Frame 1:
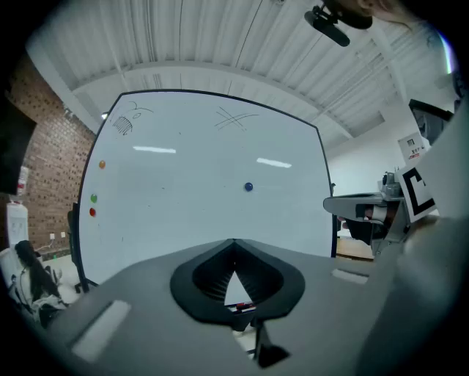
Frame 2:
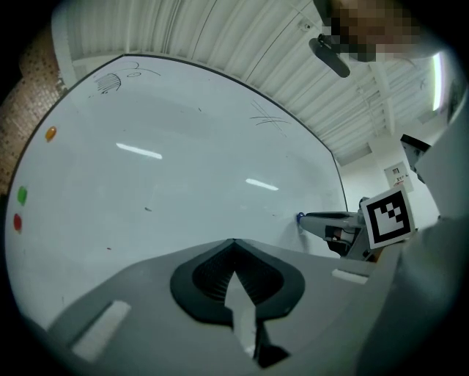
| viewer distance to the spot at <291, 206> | 22.4 centimeters. |
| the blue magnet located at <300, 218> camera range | 20.3 centimeters. |
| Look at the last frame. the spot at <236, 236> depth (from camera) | 15.2 centimeters. |
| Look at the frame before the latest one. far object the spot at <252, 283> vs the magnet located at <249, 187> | The magnet located at <249, 187>. |
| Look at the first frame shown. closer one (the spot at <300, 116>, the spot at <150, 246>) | The spot at <150, 246>. |
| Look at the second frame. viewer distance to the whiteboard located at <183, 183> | 14.3 centimeters. |
